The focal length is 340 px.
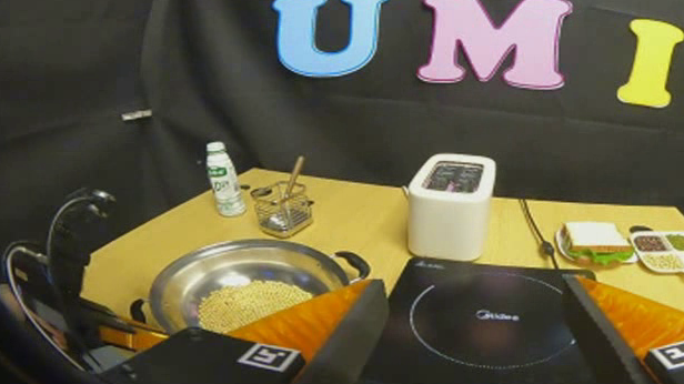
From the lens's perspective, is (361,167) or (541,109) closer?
(541,109)

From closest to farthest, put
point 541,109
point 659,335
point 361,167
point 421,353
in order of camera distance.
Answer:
point 659,335 < point 421,353 < point 541,109 < point 361,167

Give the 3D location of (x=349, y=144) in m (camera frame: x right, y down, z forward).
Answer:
(0.017, -0.143, 0.915)

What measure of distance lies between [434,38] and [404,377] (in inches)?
29.66

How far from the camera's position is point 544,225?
1.843 feet

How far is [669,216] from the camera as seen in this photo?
18.58 inches

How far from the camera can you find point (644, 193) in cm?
62.8

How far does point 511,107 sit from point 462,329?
23.87 inches

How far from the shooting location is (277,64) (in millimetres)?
899

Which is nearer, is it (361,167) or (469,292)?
(469,292)

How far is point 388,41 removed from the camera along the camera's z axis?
73.9cm

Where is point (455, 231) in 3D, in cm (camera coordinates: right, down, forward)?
(16.1, 6.5, 46.1)

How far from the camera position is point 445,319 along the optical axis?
0.343m

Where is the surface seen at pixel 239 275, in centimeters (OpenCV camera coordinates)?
(-16.8, 14.0, 47.1)

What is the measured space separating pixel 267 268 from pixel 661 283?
0.604 m

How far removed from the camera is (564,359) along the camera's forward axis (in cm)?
23.9

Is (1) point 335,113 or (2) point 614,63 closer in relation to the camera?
(2) point 614,63

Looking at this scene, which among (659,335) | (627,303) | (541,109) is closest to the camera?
(659,335)

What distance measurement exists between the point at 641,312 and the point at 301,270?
1.432ft

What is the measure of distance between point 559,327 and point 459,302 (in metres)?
0.124

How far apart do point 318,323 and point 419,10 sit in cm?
79.0

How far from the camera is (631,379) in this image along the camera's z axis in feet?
0.156

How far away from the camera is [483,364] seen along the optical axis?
26.5cm
